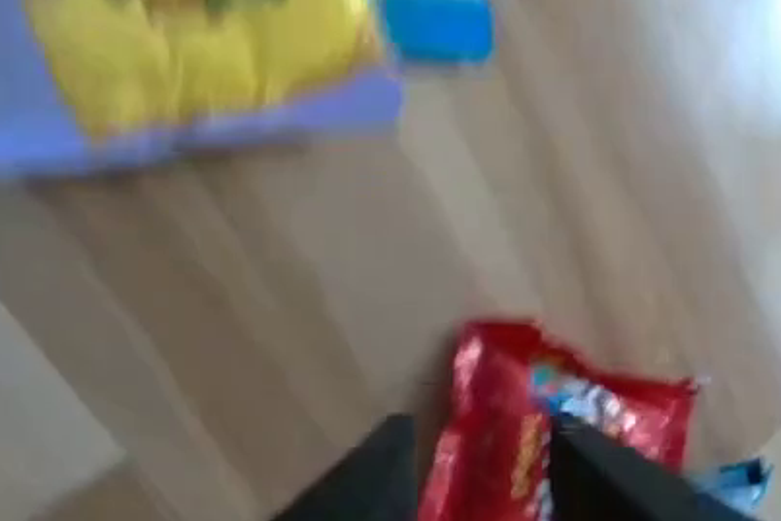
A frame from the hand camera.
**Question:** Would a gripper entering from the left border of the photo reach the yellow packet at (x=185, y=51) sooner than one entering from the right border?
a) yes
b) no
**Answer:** a) yes

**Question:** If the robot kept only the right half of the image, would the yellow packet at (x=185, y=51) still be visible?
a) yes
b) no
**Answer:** b) no

